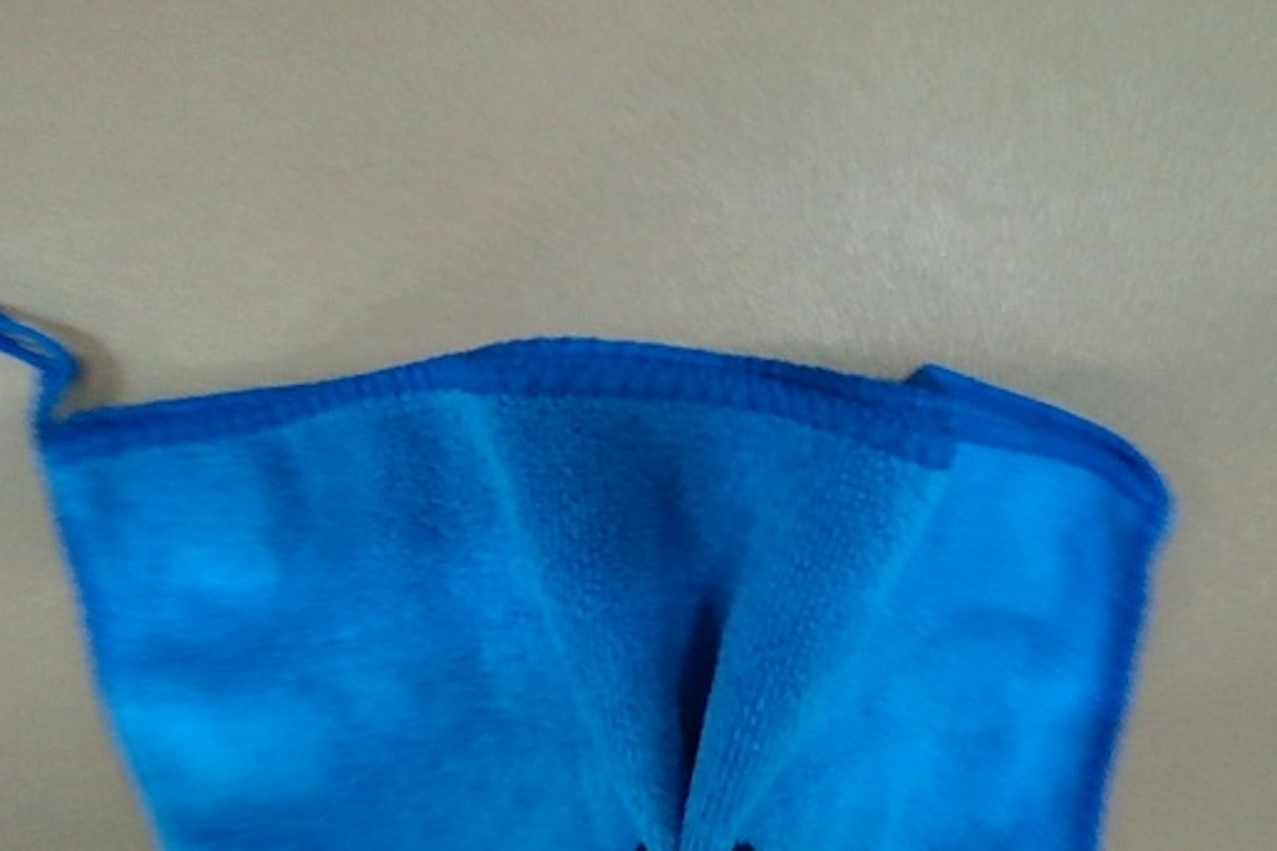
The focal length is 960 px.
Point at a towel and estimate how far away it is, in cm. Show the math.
Position in the image: (462, 628)
Opposite edges: (101, 689), (1111, 752)
Size in the image = sqrt((1111 - 101)^2 + (752 - 689)^2) = 1012 px
True size ≈ 19.8 cm
Depth = focal length * true size / size in the image = 960 * 19.8 / 1012 = 18.8 cm
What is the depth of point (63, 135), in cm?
17.2
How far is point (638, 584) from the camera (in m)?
0.156
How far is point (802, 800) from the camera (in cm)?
17.8
